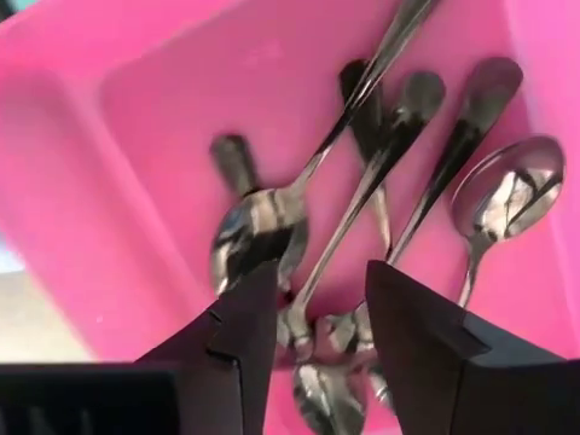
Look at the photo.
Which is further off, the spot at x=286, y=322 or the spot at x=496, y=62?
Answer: spot at x=286, y=322
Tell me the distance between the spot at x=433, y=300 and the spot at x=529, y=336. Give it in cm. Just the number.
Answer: 14.1
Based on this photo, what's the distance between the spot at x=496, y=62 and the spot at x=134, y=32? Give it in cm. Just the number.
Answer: 13.3
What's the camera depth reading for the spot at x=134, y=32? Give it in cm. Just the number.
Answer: 14.6
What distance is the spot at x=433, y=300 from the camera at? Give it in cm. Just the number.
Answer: 8.1
